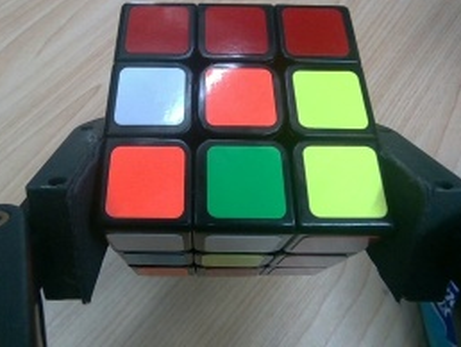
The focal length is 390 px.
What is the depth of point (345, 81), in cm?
9.0
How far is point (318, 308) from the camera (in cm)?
16.0
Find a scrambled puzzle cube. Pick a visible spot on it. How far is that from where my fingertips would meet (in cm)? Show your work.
Where the fingertips would meet: pixel (227, 158), depth ~ 11.4 cm
Scrambled puzzle cube: pixel (242, 120), depth ~ 8.6 cm
Forward = object depth - fingertip depth = 8.6 - 11.4 = -2.8 cm
Right of the fingertips ~ 0.1 cm
Down from the fingertips ~ -1.0 cm
Straight-line distance = sqrt(forward**2 + right**2 + down**2) = sqrt((-2.8)**2 + 0.1**2 + (-1.0)**2) = 3.0 cm
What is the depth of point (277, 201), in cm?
7.8
